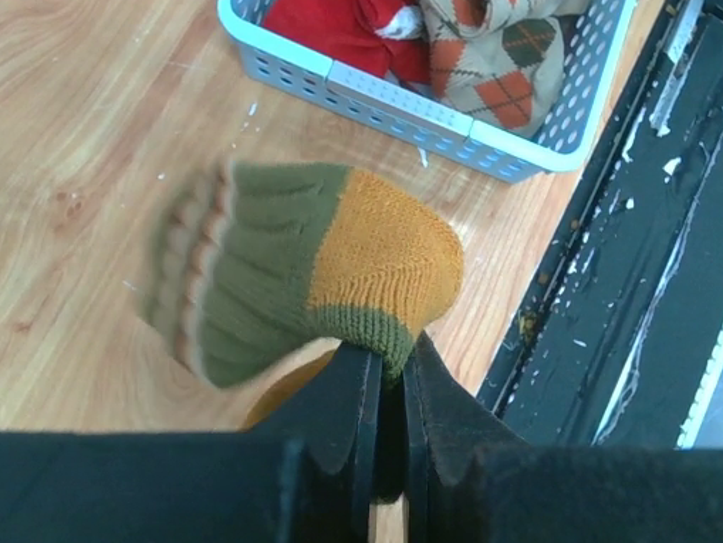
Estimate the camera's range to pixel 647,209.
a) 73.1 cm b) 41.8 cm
b
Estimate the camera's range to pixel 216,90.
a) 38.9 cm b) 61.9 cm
a
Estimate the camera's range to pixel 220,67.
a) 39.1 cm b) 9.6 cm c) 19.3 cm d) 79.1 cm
a
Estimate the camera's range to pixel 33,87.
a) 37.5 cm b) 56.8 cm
a
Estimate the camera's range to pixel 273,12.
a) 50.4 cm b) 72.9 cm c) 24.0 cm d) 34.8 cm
d
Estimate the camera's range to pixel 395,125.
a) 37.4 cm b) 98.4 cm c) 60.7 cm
a
